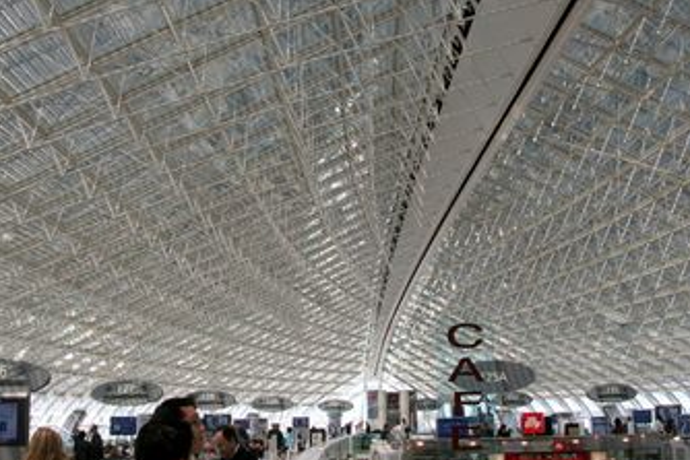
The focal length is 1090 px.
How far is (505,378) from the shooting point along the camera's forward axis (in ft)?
98.7

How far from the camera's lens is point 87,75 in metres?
23.3

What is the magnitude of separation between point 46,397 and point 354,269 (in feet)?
80.9

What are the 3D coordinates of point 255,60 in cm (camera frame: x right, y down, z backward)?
(-228, -433, -2824)

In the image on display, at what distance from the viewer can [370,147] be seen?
3072 centimetres

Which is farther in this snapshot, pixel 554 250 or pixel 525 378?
pixel 554 250

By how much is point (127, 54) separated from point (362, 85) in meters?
5.91

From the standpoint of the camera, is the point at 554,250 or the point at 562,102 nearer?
the point at 562,102

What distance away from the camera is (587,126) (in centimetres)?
3930

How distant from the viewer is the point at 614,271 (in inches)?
2221

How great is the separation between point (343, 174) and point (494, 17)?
21295 millimetres

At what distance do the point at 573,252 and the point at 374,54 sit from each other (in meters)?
30.4

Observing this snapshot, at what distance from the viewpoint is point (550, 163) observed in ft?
147

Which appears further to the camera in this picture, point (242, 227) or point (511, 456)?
point (242, 227)

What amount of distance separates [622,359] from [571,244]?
24.1 m

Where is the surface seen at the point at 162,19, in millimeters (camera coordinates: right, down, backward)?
(-3952, -4574, -24154)

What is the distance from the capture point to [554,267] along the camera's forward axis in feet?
195

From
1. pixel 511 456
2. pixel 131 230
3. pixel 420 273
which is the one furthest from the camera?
pixel 420 273

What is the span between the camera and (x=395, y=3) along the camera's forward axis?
85.6 ft

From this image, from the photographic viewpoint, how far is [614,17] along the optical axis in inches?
1167

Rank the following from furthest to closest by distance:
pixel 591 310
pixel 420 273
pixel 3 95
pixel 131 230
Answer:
pixel 591 310, pixel 420 273, pixel 131 230, pixel 3 95

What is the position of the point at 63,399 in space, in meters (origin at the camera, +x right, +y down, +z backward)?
(-19.70, 11.88, -78.09)

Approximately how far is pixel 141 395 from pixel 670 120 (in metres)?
20.6
